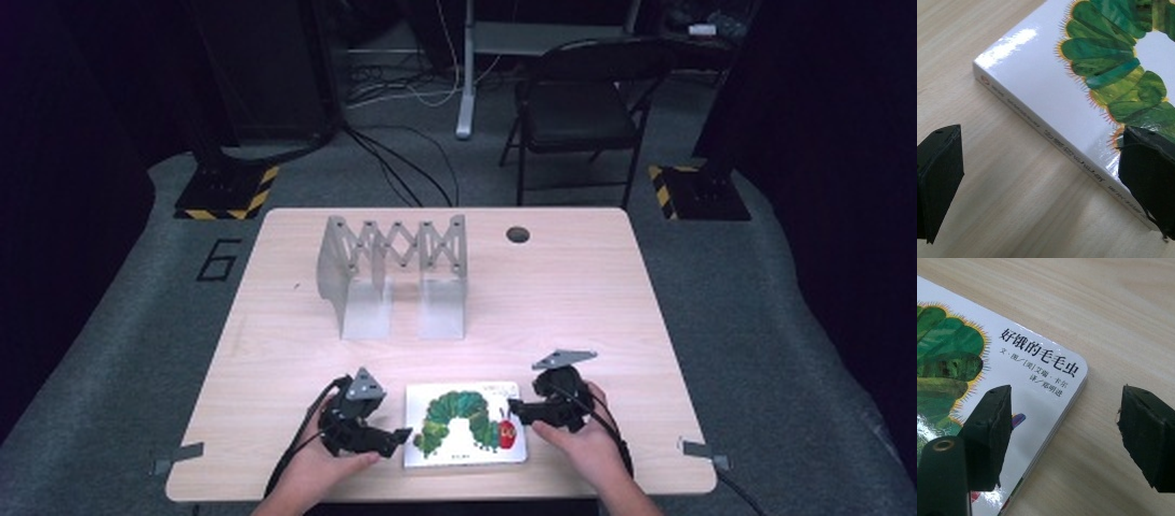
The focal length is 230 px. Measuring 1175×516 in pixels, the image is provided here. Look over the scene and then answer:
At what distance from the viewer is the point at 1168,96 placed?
0.445 ft

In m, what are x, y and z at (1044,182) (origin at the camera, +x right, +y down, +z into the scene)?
(-0.001, 0.028, 0.123)

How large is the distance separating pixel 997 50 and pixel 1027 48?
0.017 metres

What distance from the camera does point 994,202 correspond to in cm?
11.5

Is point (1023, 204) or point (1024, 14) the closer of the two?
point (1023, 204)

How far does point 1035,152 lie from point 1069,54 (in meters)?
0.058

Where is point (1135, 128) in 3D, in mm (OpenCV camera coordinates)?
(34, 0, 93)

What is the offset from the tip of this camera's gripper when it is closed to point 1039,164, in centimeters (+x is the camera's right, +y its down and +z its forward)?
(-0.2, 1.2, 1.2)

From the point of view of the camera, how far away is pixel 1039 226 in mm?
115

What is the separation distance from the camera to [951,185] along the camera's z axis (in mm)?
80

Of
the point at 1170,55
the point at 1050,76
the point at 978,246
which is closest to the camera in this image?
the point at 978,246

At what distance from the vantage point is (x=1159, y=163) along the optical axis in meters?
0.077

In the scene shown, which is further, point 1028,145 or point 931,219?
point 1028,145

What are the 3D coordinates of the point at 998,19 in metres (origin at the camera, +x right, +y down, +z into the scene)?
(-0.033, -0.074, 0.156)

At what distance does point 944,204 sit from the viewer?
0.244ft

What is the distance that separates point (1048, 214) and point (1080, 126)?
4.7 centimetres

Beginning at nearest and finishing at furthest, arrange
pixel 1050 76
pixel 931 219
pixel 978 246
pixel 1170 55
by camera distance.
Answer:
pixel 931 219 → pixel 978 246 → pixel 1050 76 → pixel 1170 55

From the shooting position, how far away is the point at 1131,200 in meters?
0.119

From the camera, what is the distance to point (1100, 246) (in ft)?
0.384

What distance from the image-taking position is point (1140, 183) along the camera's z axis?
0.086 m

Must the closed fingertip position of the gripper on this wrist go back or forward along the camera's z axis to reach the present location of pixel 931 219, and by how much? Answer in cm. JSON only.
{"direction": "back", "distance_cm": 4.9}

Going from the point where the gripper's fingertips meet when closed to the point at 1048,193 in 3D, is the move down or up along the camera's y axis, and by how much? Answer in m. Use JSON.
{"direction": "down", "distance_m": 0.026}

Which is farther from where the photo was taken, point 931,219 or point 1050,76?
point 1050,76

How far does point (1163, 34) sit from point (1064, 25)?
0.206ft

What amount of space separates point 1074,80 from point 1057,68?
1.1 cm

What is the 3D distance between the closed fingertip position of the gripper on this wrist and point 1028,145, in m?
0.016
